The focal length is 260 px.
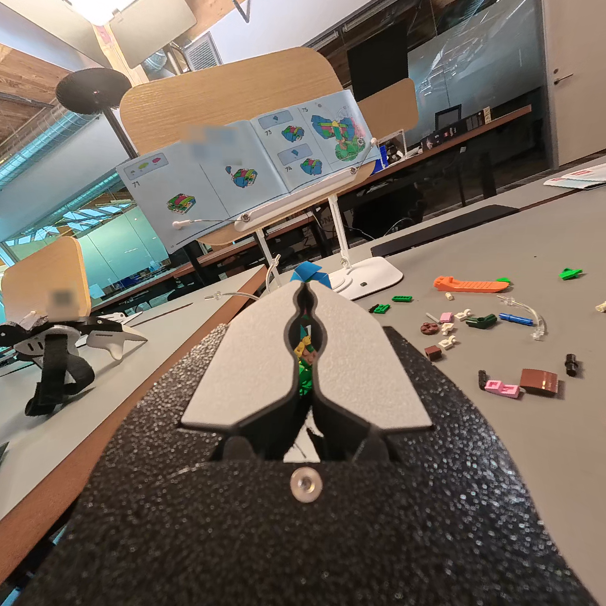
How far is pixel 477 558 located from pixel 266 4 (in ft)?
14.696

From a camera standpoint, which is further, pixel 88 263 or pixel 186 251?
pixel 88 263

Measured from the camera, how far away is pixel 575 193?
1.369ft

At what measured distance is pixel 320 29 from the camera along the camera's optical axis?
2.968 metres

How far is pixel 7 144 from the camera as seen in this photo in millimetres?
3815

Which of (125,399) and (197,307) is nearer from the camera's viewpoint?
(125,399)

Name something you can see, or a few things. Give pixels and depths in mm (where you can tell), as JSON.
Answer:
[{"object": "orange brick separator", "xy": [471, 284], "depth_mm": 290}, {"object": "brown tile", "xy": [538, 380], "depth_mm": 162}, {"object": "instruction booklet", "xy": [248, 165]}, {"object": "white stand", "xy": [366, 277], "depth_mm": 445}]

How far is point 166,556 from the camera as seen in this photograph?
41 mm

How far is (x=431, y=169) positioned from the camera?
1520 mm

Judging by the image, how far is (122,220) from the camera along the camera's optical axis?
435.1cm

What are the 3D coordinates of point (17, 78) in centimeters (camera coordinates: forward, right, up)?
(306.4, -335.4, 263.1)

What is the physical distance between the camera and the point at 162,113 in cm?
35.4

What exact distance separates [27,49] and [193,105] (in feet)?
8.117

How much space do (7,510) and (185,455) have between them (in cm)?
24.5

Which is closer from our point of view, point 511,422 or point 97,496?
point 97,496

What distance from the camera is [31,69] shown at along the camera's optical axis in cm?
302.4

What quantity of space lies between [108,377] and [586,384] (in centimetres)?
49.3

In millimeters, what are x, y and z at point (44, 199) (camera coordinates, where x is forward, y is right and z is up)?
(4239, -4202, 1679)
